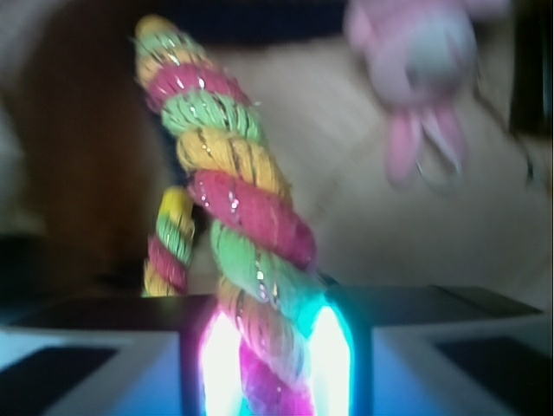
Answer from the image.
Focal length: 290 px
Prompt: What is the depth value of the spot at column 346, row 220? Reply in plain English.
Response: About 0.140 m.

Prompt: please estimate depth for the spot at column 350, row 68
Reply in plain English.
Response: Close to 0.130 m.

Prompt: I need to know if the pink soft toy at column 415, row 61 is closer than 0.043 m to the camera. Return a boolean.
Response: False

Prompt: Under 0.05 m from the camera, the spot at column 544, row 264? Return a boolean.
Response: False

